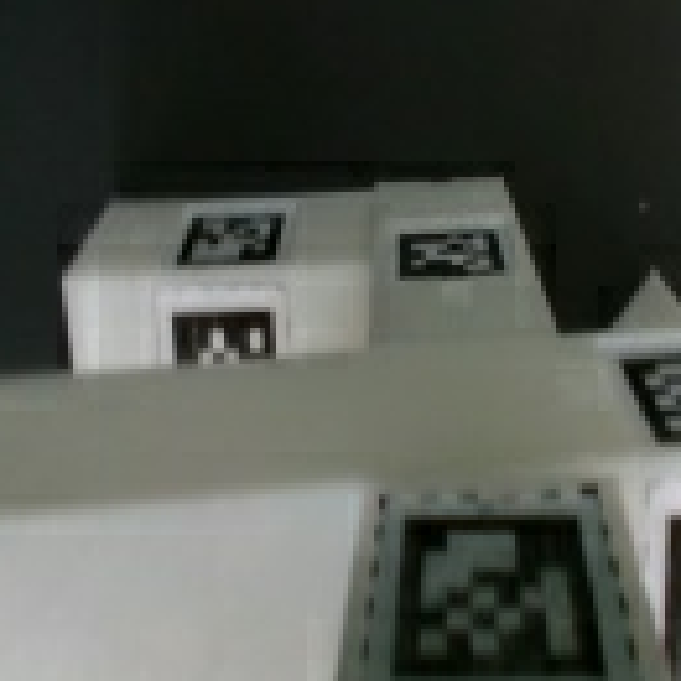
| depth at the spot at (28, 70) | 19.8 cm. |
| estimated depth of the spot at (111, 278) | 17.4 cm. |
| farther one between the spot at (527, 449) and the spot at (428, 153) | The spot at (428, 153). |
